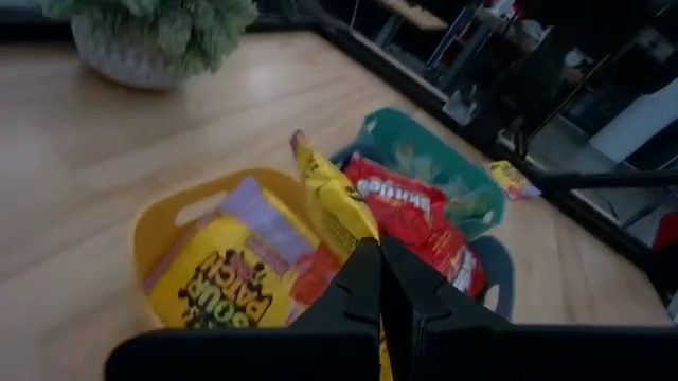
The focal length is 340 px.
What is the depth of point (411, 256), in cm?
8.8
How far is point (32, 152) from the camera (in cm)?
20.3
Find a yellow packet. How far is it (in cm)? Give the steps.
Pixel: (340, 212)
Edge pixels: (308, 203), (347, 180)
Span in pixels = √((347 - 308)² + (203 - 180)²) = 45 px
Real span ≈ 1.7 cm
Depth = focal length × real span / span in pixels = 340 × 1.7 / 45 = 12.8 cm
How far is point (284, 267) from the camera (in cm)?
16.8
